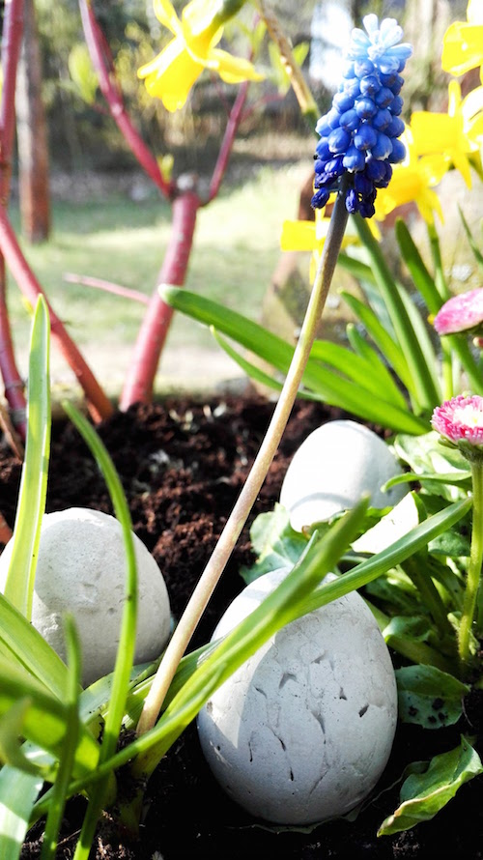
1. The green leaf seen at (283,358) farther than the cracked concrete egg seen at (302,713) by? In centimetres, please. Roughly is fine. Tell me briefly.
About 7 centimetres further away.
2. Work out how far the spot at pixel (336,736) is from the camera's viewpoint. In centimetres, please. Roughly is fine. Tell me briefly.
It's roughly 26 centimetres from the lens.
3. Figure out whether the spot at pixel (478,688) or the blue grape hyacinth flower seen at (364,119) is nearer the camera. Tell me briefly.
The blue grape hyacinth flower seen at (364,119) is nearer.
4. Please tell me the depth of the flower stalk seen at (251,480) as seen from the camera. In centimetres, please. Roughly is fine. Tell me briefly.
That's 25 centimetres.
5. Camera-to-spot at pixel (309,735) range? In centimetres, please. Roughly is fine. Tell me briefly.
26 centimetres.
